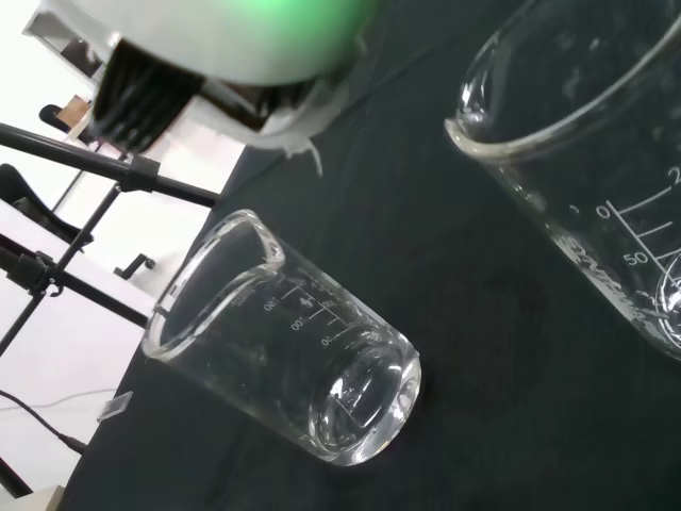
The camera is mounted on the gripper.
Query: Checking: how far is point (67,320) from my camera right now?
Result: 203.9 centimeters
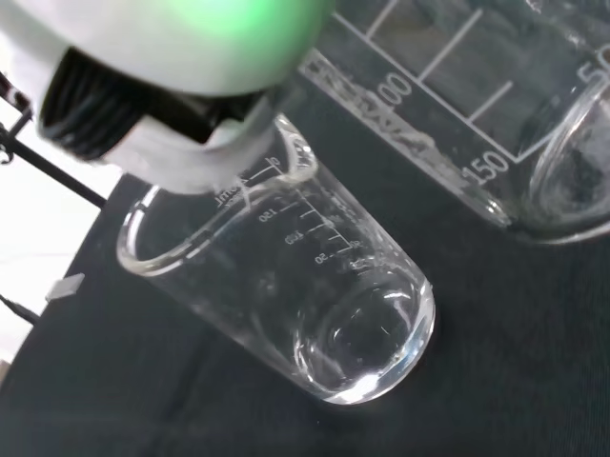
Query: Checking: how far is point (558,293) from my camera right now?
Result: 19.3 centimeters
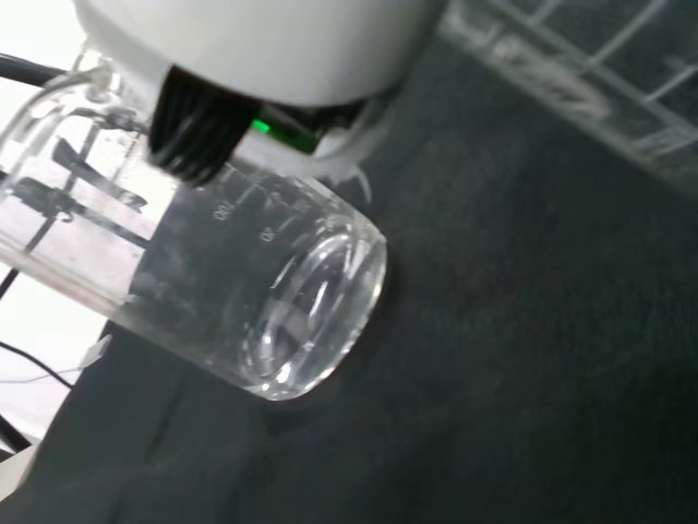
Query: Checking: how far is point (592,388) from my camera right now?
Result: 11.4 centimeters
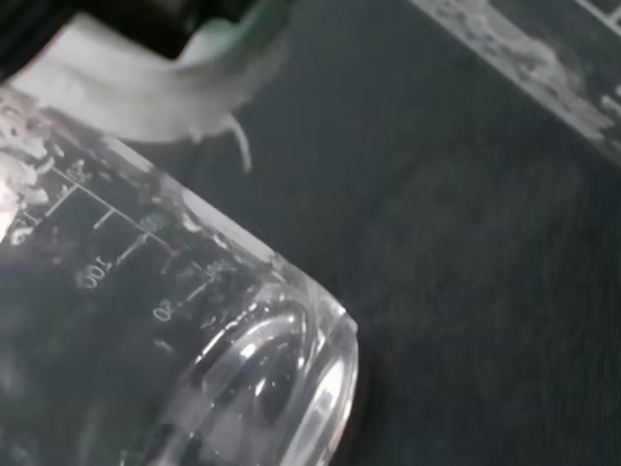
Query: Checking: how far is point (384,452) from my camera right now?
Result: 15.5 centimeters
